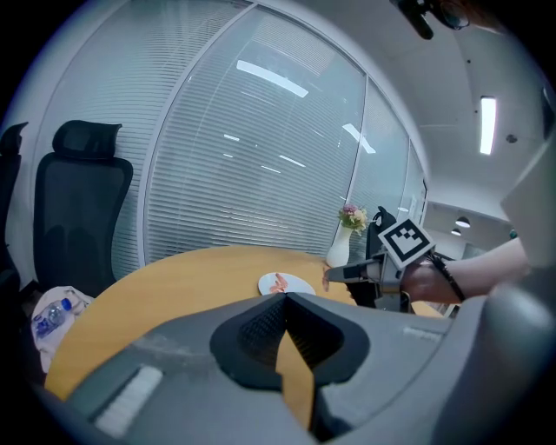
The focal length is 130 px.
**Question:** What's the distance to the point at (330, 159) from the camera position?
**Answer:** Close to 70.7 cm.

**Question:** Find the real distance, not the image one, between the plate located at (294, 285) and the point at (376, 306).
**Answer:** I get 22.4 cm.

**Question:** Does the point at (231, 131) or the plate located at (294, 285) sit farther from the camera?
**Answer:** I'd go with the point at (231, 131).

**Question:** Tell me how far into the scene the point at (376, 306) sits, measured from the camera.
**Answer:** Roughly 15.5 cm.

